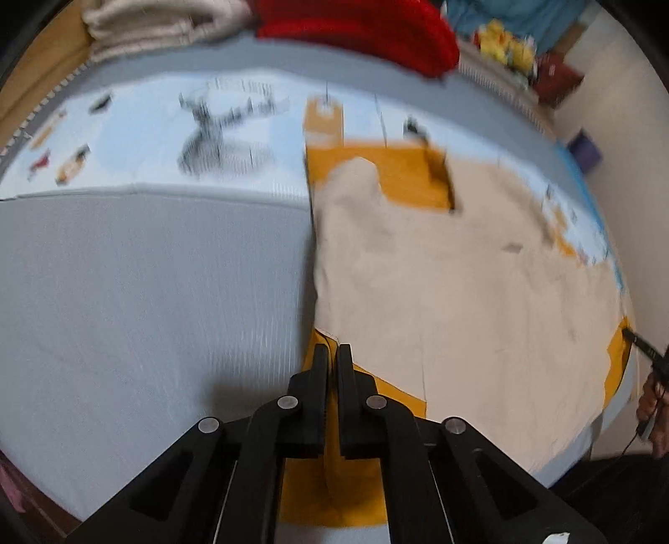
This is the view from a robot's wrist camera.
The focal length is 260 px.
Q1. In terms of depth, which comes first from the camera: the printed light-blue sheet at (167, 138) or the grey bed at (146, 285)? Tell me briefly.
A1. Going with the grey bed.

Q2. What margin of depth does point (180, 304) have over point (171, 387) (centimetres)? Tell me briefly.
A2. About 2.6 centimetres further away.

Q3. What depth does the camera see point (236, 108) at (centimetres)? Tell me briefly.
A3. That's 28.9 centimetres.

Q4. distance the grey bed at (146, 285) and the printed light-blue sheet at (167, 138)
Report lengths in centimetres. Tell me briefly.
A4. Straight line: 20.5 centimetres.

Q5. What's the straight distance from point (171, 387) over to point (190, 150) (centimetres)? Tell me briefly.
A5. Best guess: 26.0 centimetres.

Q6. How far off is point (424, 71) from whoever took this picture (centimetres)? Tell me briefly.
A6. 49.7 centimetres from the camera.

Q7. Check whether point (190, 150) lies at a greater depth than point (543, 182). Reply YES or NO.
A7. NO.

